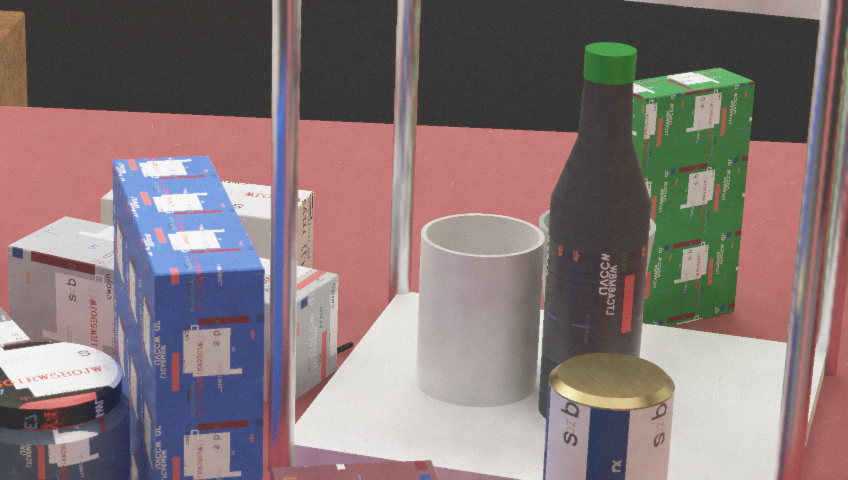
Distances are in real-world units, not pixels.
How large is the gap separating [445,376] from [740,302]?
1.024 ft

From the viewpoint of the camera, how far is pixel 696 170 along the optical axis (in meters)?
1.492

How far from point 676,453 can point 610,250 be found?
5.05 inches

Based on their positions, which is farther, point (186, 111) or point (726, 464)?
point (186, 111)

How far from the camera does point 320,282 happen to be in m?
1.397

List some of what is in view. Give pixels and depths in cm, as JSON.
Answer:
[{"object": "bottle", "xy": [597, 225], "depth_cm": 127.8}, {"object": "mug", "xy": [479, 309], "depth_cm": 132.8}]

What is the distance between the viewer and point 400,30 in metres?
1.455

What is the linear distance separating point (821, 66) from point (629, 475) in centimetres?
23.3

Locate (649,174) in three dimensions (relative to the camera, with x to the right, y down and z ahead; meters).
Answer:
(0.152, -0.044, 1.470)

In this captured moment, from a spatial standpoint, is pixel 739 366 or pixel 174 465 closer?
pixel 174 465

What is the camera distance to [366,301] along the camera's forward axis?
1.551m

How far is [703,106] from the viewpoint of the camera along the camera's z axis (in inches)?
58.14

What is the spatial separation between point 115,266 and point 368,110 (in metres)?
2.892

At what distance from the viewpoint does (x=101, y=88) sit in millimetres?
4101

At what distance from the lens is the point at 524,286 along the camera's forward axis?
1334mm

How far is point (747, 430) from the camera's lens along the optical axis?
52.49 inches

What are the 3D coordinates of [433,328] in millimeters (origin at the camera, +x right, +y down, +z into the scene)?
(6, 54, 1347)

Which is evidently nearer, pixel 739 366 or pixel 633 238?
pixel 633 238
